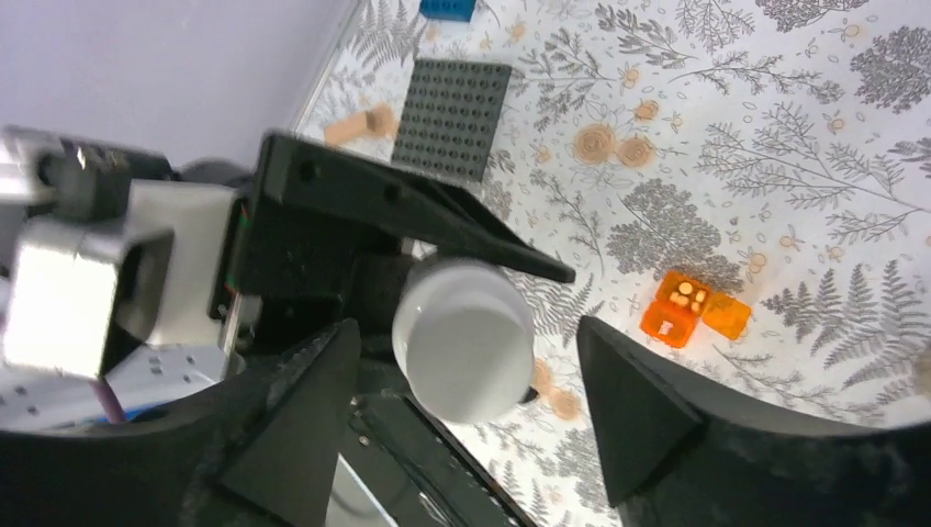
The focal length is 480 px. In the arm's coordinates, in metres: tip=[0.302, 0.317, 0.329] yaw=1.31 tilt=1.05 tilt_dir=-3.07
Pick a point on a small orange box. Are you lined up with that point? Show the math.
Small orange box: at (668, 323)
Where the gripper would land, going straight down: (467, 327)
Error right in the picture: about 0.018 m
Error up in the picture: about -0.008 m
Picture right, in the arm's axes = (cos(yaw), sin(yaw)) = (cos(1.31), sin(1.31)) = (0.258, 0.966)
Picture up, in the arm's axes = (-sin(yaw), cos(yaw)) = (-0.966, 0.258)
Move = error right * picture right + error up * picture up = 0.018 * (0.258, 0.966) + (-0.008) * (-0.966, 0.258) = (0.012, 0.015) m
Target = tip + move = (0.302, 0.317) + (0.012, 0.015) = (0.314, 0.332) m
Length of the move = sqrt(0.012^2 + 0.015^2) = 0.019 m
Lined up (within 0.02 m)? 0.019 < 0.02, so yes
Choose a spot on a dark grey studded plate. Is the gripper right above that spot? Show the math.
Dark grey studded plate: at (450, 114)
Where the gripper would land, going straight down: (467, 327)
Error right in the picture: about -0.202 m
Error up in the picture: about 0.223 m
Picture right, in the arm's axes = (cos(yaw), sin(yaw)) = (cos(1.31), sin(1.31)) = (0.258, 0.966)
Picture up, in the arm's axes = (-sin(yaw), cos(yaw)) = (-0.966, 0.258)
Move = error right * picture right + error up * picture up = -0.202 * (0.258, 0.966) + 0.223 * (-0.966, 0.258) = (-0.268, -0.138) m
Target = tip + move = (0.302, 0.317) + (-0.268, -0.138) = (0.034, 0.179) m
Length of the move = sqrt((-0.268)^2 + (-0.138)^2) = 0.301 m
Lined up (within 0.02 m)? 0.301 >= 0.02, so no
